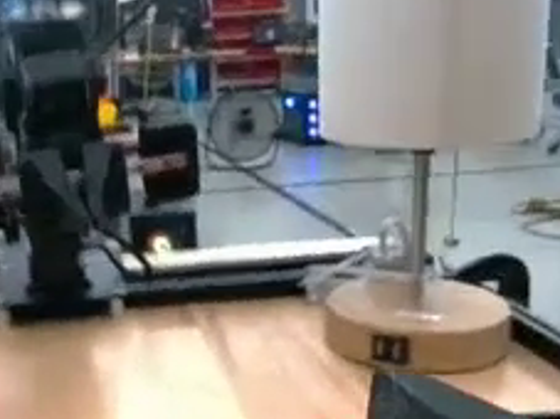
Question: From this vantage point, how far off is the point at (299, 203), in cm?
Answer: I'd estimate 379 cm.

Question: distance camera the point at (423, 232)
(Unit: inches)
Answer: Estimated at 26 in.

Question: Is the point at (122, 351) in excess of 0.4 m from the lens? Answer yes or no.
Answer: Yes.

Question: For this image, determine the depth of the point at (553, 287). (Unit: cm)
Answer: Looks like 356 cm.

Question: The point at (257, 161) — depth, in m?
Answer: Somewhere near 4.22 m.

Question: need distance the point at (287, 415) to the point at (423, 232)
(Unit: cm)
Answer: Roughly 20 cm.

